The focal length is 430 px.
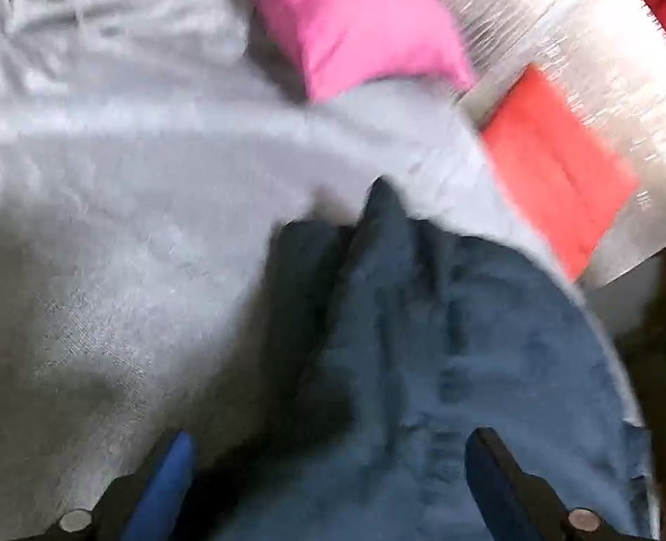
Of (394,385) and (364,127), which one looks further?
(364,127)

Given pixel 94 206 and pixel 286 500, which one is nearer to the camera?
pixel 286 500

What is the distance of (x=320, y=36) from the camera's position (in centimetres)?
35.9

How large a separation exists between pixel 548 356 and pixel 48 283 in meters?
0.29

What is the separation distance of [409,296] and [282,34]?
30.7 centimetres

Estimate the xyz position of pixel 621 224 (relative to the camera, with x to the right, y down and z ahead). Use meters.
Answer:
(0.736, -0.139, 0.925)

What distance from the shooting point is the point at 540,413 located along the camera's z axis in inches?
8.55

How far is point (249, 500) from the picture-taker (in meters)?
0.11

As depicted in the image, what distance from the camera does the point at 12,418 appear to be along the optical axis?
0.395ft

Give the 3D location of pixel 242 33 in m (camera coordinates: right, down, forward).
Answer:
(-0.099, -0.271, 0.428)

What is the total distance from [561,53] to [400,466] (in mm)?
983

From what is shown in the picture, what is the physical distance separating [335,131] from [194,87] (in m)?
0.15

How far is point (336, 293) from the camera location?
188 mm

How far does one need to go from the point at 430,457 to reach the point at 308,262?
117 mm

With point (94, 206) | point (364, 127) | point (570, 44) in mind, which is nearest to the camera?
point (94, 206)

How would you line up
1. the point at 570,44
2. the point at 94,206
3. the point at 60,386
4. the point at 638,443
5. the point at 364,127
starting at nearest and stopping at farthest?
the point at 60,386 → the point at 94,206 → the point at 638,443 → the point at 364,127 → the point at 570,44

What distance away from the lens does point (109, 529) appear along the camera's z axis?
0.06m

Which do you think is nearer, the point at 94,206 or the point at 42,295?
the point at 42,295

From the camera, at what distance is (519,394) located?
0.22 meters

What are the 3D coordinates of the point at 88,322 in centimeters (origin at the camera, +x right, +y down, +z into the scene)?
(-10.5, 2.0, 16.3)

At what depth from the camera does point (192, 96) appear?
303mm

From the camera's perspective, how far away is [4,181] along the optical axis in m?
0.17

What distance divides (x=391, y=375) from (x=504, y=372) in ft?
0.30
